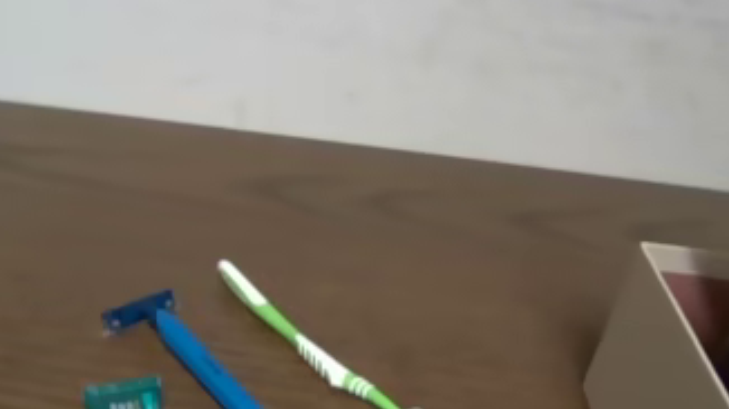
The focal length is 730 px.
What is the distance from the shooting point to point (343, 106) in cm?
61.3

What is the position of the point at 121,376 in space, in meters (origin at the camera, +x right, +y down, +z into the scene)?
(-0.116, 0.082, 0.342)

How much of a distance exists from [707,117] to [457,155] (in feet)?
0.71

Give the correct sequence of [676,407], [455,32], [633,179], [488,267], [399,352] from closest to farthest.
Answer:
[676,407] → [399,352] → [488,267] → [455,32] → [633,179]

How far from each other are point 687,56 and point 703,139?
79mm

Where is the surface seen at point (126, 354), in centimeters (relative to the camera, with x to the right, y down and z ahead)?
(-11.9, 7.5, 35.7)

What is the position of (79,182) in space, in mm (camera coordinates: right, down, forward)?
(-197, -15, 501)

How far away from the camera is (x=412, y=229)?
51.4 centimetres

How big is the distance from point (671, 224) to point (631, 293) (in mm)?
266

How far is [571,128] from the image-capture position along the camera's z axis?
62.7 cm

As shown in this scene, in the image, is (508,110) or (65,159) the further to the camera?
(508,110)

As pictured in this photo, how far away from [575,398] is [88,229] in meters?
0.31

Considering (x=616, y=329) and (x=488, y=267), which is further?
(x=488, y=267)

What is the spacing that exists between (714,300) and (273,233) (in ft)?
0.87

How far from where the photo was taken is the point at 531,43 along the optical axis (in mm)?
590

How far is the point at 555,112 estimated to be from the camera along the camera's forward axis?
61.9 centimetres

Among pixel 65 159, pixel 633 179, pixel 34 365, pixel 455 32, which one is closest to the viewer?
pixel 34 365

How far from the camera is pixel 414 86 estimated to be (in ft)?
1.99

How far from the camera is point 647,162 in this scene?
25.36 inches

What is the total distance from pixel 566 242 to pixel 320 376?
9.69 inches

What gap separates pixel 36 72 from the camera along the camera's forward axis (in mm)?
592

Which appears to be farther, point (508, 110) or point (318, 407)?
point (508, 110)

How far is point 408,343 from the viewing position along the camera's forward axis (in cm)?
39.9
